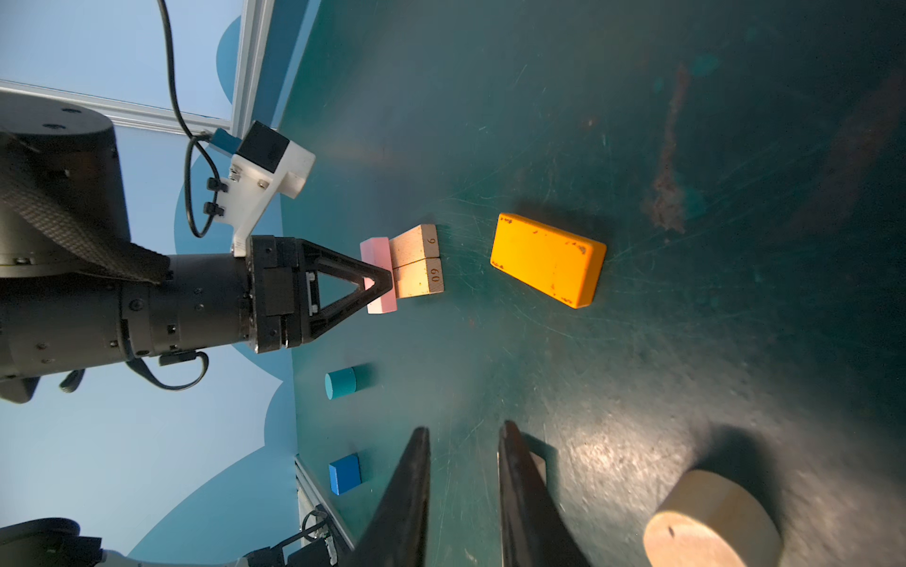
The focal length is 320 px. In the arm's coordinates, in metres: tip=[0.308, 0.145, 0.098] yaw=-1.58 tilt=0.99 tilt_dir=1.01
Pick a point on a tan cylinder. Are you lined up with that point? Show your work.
Tan cylinder: pixel (710, 525)
Spot straight below the gripper: (601, 373)
Offset right in the picture ≈ 0.047 m
Offset up in the picture ≈ -0.024 m
Picture right, in the arm's axes = (cos(yaw), sin(yaw)) = (cos(-1.58), sin(-1.58)) = (-0.009, -1.000)
Picture up, in the arm's axes = (-sin(yaw), cos(yaw)) = (1.000, -0.009)
Move = offset right × picture right + offset up × picture up = 0.047 × (-0.009, -1.000) + (-0.024) × (1.000, -0.009) = (-0.024, -0.047) m
Target = tip + move = (0.308, 0.145) + (-0.024, -0.047) = (0.284, 0.098) m
Length of the move = √((-0.024)² + (-0.047)²) = 0.053 m
Lined up (within 0.02 m)? 0.053 ≥ 0.02, so no
